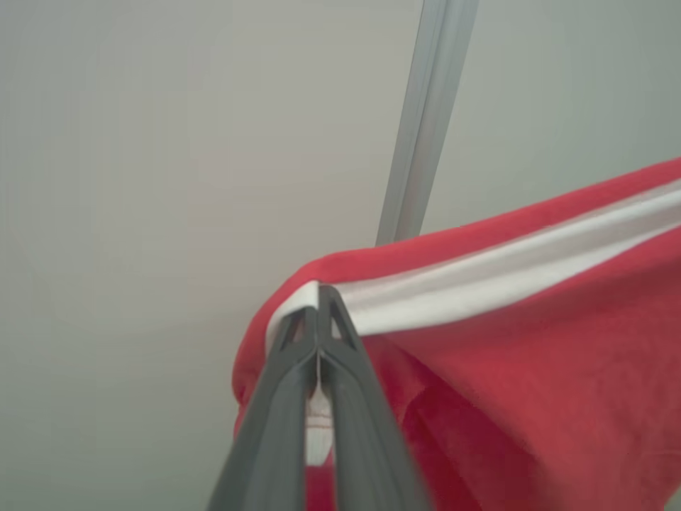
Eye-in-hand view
<question>Give me the direct distance from pixel (118, 138) to pixel (96, 214). Answer in cm. Roughly is fine. Tell me briefly.</question>
<answer>The Euclidean distance from pixel (118, 138) to pixel (96, 214) measures 6 centimeters.</answer>
<question>Depth check: which is nearer the camera, pixel (190, 245) or pixel (118, 138)? Tell me briefly.</question>
<answer>In the depth comparison of pixel (190, 245) and pixel (118, 138), the closer one is pixel (118, 138).</answer>
<question>Camera-wise, pixel (96, 214) or pixel (506, 27), which is closer? Tell me briefly.</question>
<answer>Between pixel (96, 214) and pixel (506, 27), the one that comes first in depth is pixel (96, 214).</answer>
<question>Compare the depth of pixel (54, 236) and pixel (573, 36). Which is farther? Tell me briefly.</question>
<answer>As for pixel (54, 236) and pixel (573, 36), the farther away is pixel (573, 36).</answer>
<question>In this photo, does pixel (277, 223) lie less than 67 centimeters from the point the shot was taken from? Reply YES or NO.</question>
<answer>YES</answer>
